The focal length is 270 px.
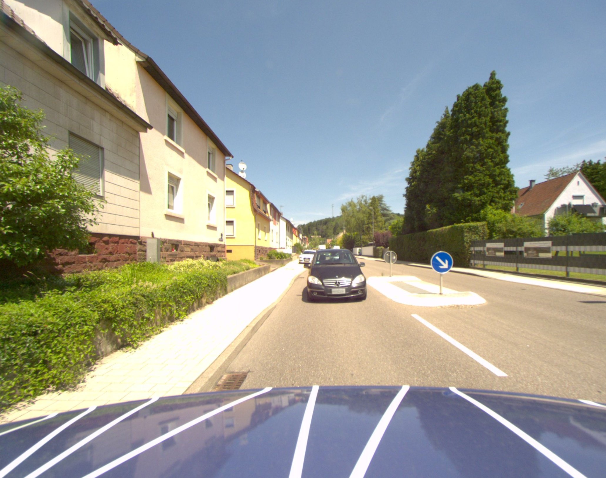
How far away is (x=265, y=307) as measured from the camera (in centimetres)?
774

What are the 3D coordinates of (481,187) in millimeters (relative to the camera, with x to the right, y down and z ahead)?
(14530, -4117, 21066)

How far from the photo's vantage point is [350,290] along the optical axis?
7981 mm

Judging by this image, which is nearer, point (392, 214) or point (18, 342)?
point (18, 342)

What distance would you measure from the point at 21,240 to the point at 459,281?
46.4 feet

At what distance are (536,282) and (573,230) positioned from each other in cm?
492

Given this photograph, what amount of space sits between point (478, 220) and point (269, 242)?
22012mm

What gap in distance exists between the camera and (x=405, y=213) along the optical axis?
1183 inches

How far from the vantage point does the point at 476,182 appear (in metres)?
18.7

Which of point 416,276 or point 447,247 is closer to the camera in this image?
point 416,276

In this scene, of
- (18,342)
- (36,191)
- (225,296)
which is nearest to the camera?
(18,342)

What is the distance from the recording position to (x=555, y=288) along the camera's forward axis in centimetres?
901

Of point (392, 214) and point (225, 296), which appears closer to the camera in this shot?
point (225, 296)

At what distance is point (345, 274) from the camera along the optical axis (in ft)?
27.5

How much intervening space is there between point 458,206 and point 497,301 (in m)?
13.8

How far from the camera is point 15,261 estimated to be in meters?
3.87

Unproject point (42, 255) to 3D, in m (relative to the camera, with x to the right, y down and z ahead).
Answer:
(-4.11, 0.28, 4.46)

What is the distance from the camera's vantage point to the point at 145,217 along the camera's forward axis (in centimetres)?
938

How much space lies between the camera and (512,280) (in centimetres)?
1144

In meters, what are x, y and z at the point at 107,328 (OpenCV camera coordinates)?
(-2.54, 1.17, 3.57)

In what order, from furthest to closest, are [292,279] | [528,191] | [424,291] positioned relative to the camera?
[528,191]
[292,279]
[424,291]

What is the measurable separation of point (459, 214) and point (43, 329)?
22.3 m

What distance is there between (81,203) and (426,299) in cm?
813
